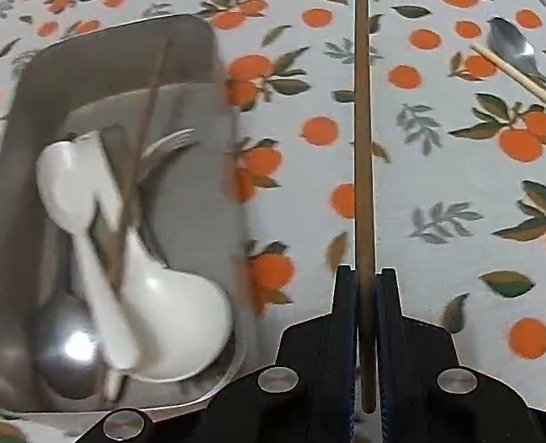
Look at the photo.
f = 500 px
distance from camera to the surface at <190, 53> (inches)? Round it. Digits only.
11
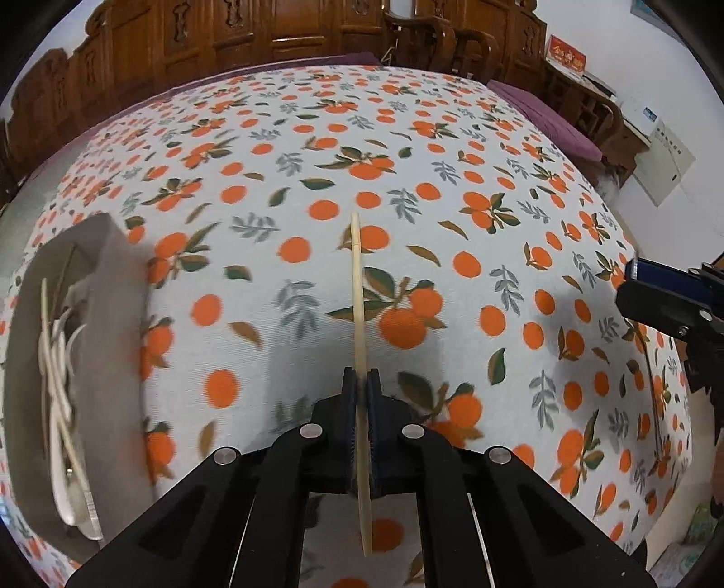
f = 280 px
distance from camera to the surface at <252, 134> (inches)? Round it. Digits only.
9
